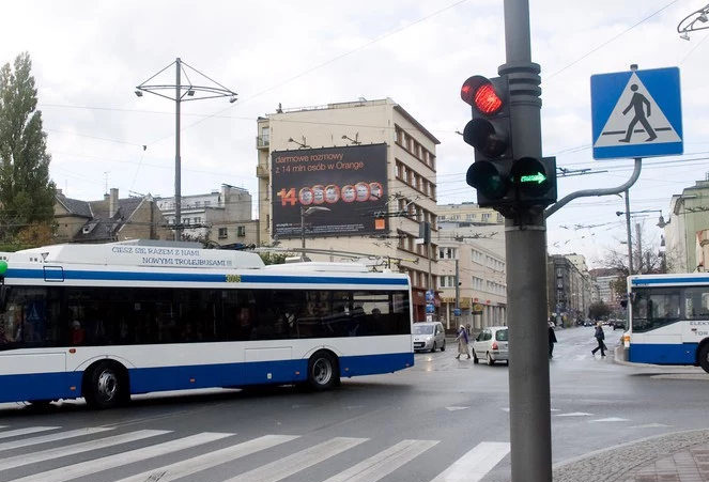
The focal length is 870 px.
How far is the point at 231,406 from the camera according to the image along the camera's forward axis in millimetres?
17325

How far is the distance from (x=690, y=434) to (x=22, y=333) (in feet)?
37.1

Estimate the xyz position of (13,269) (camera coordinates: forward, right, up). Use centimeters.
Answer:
(1592, -616, -52)

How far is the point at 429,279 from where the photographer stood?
79.3m

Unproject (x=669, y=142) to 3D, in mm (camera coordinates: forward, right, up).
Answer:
(6499, 2364, 737)

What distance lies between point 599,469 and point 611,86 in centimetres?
464

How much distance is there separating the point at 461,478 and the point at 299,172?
55.0 metres

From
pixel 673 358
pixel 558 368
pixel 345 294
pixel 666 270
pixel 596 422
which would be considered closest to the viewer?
pixel 596 422

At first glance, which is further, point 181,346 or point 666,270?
point 666,270

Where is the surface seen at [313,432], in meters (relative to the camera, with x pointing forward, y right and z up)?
(13.35, -0.62, -2.91)

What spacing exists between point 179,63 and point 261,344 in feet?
42.6

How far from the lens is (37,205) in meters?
68.5

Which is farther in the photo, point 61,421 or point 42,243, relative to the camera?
point 42,243

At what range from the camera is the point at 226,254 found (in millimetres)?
19047

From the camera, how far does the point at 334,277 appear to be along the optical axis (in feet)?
68.4

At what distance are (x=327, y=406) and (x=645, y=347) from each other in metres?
13.0

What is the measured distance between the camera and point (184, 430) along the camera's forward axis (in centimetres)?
1378

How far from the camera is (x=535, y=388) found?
6069 millimetres

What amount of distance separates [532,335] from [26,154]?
68978mm

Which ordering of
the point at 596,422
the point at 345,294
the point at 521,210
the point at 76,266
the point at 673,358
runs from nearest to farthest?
the point at 521,210
the point at 596,422
the point at 76,266
the point at 345,294
the point at 673,358

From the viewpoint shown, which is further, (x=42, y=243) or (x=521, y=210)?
(x=42, y=243)

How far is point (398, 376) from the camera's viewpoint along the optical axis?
25694mm

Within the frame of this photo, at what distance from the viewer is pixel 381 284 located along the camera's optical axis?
71.8 feet
